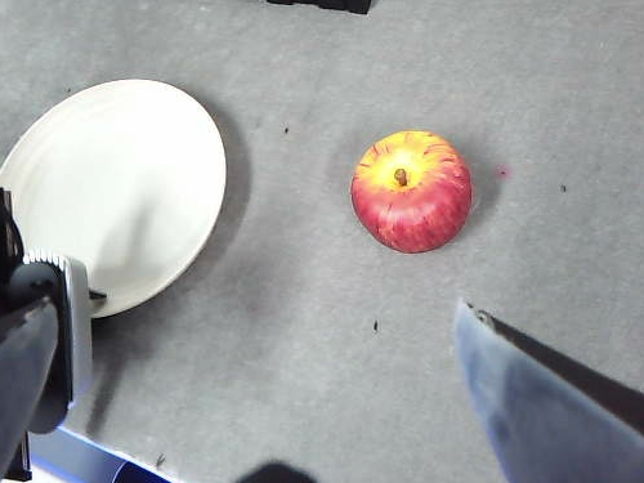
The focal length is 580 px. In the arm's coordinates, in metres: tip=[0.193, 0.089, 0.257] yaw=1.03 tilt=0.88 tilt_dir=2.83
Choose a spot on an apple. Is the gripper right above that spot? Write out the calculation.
Apple: pixel (412, 192)
Spot straight below the gripper: (374, 432)
Gap right in the image ~ 0.038 m
Gap up in the image ~ 0.121 m
Image right, in the arm's axes = (cos(yaw), sin(yaw)) = (cos(1.03), sin(1.03)) = (0.515, 0.857)
Image up, in the arm's axes = (-sin(yaw), cos(yaw)) = (-0.857, 0.515)
Move = gap right * image right + gap up * image up = 0.038 * (0.515, 0.857) + 0.121 * (-0.857, 0.515) = (-0.084, 0.095) m
Goal = tip + move = (0.193, 0.089) + (-0.084, 0.095) = (0.109, 0.184) m
Length of the move = sqrt((-0.084)**2 + 0.095**2) = 0.127 m
Lined up (within 0.02 m)? 0.127 >= 0.02, so no
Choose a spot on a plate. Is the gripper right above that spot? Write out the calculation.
Plate: pixel (111, 186)
Spot straight below the gripper: (374, 432)
Gap right in the image ~ -0.198 m
Gap up in the image ~ 0.191 m
Image right, in the arm's axes = (cos(yaw), sin(yaw)) = (cos(1.03), sin(1.03)) = (0.515, 0.857)
Image up, in the arm's axes = (-sin(yaw), cos(yaw)) = (-0.857, 0.515)
Move = gap right * image right + gap up * image up = -0.198 * (0.515, 0.857) + 0.191 * (-0.857, 0.515) = (-0.266, -0.071) m
Goal = tip + move = (0.193, 0.089) + (-0.266, -0.071) = (-0.073, 0.018) m
Length of the move = sqrt((-0.266)**2 + (-0.071)**2) = 0.275 m
Lined up (within 0.02 m)? 0.275 >= 0.02, so no
